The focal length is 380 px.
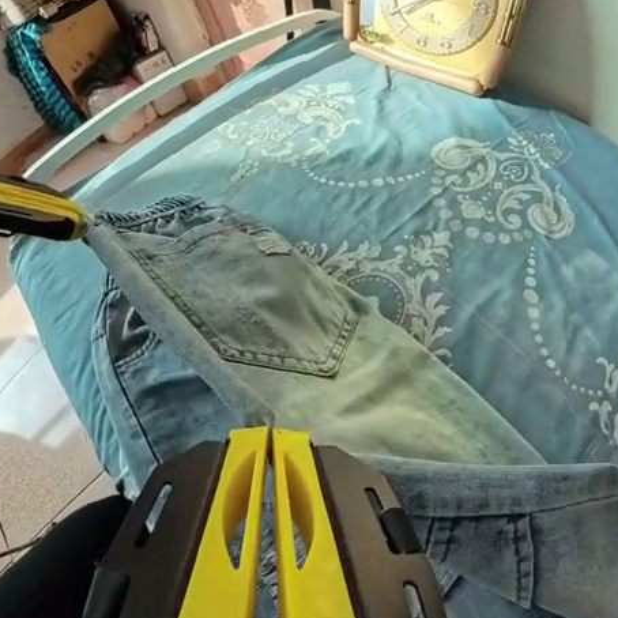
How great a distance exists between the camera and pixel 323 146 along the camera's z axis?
0.632 meters

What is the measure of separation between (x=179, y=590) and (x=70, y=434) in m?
1.319

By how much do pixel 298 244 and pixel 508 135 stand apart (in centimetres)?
42.7

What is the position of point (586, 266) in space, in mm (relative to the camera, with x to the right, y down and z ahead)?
(360, -83, 447)

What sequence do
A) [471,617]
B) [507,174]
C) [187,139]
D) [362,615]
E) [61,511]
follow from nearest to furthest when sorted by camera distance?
[362,615]
[471,617]
[507,174]
[187,139]
[61,511]

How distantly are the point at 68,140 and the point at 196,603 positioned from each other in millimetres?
831

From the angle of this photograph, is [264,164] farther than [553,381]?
Yes

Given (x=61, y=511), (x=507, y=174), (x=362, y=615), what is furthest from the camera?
(x=61, y=511)

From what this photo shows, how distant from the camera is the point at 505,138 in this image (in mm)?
603

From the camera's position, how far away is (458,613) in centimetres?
24.2

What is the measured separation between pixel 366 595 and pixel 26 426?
1515mm

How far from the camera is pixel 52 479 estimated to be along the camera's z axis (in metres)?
0.981

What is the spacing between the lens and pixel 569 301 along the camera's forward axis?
421mm

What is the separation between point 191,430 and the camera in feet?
1.202

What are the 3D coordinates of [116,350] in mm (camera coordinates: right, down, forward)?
(-226, 38, 417)

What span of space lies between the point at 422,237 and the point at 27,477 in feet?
4.467

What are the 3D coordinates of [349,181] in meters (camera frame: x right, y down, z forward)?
(0.060, -0.189, 0.571)

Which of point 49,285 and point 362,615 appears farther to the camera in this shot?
point 49,285

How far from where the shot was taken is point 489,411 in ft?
1.144

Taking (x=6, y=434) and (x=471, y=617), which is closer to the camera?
(x=471, y=617)

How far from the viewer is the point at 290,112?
0.711m

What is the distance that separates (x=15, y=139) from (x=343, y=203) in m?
2.723

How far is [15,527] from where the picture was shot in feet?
2.909
